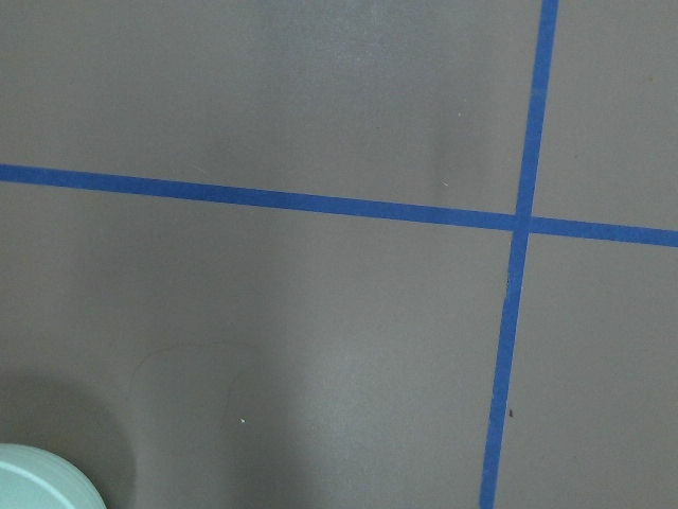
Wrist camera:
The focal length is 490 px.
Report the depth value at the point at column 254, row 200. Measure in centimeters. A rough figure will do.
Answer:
30 centimetres
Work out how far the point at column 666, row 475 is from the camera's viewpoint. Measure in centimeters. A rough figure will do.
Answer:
32 centimetres
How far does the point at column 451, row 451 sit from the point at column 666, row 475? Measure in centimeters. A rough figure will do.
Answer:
15 centimetres
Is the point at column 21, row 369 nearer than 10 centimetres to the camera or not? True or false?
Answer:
false
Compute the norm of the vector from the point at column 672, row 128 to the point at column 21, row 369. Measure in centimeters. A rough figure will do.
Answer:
43 centimetres
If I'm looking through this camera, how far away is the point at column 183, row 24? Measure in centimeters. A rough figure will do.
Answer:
29 centimetres
